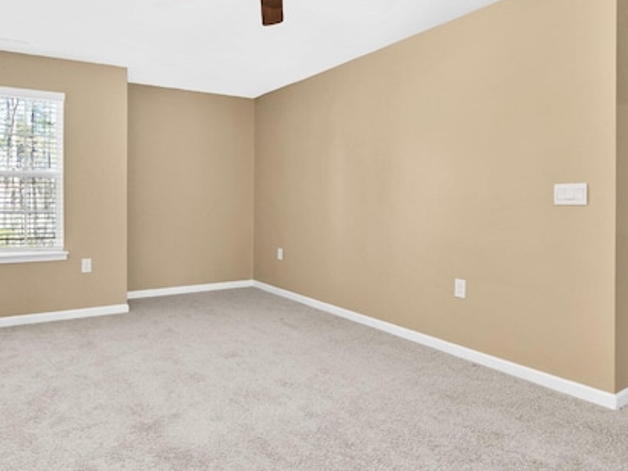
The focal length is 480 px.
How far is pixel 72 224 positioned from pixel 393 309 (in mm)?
3016

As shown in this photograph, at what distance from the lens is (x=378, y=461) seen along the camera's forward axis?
7.04 feet

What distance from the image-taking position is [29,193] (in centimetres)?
407

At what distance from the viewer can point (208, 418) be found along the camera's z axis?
2460 millimetres

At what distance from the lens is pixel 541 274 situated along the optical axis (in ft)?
10.2

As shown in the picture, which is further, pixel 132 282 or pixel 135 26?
pixel 132 282

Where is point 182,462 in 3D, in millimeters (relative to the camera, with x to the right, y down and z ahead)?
(-567, 967, 2036)

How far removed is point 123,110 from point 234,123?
5.38 feet

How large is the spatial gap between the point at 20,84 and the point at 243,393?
335cm

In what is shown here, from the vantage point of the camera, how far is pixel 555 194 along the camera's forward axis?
300cm

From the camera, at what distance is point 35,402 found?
8.27 feet

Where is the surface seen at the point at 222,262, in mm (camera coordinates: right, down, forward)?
(-1157, 330, 5883)

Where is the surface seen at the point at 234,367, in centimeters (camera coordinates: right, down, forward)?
(-54, 88, 321)

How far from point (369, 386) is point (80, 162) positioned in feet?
10.6

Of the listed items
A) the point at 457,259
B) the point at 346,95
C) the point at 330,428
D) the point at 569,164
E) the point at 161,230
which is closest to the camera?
the point at 330,428

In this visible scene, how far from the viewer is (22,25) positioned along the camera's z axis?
3.29 meters

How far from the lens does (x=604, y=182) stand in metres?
2.79

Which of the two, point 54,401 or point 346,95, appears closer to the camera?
point 54,401

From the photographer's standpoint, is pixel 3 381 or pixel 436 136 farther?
pixel 436 136

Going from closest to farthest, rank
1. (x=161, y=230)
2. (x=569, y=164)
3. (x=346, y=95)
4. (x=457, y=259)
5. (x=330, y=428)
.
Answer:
(x=330, y=428), (x=569, y=164), (x=457, y=259), (x=346, y=95), (x=161, y=230)

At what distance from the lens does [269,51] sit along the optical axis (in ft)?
13.5

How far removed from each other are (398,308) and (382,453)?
197 cm

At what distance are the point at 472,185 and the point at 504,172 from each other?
10.2 inches
